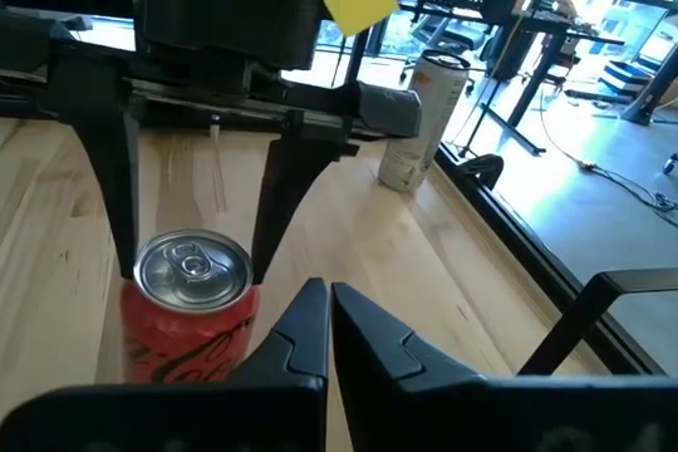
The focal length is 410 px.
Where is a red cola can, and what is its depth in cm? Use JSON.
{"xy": [188, 299], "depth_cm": 17.7}
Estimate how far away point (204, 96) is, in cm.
16.7
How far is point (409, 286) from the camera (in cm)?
38.5
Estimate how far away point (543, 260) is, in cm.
42.7
